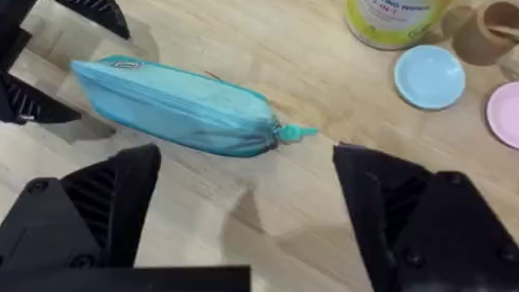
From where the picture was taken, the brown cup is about 42.3 centimetres away.
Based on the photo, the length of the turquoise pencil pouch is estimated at 25.5 centimetres.
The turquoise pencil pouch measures 7.7 centimetres across.
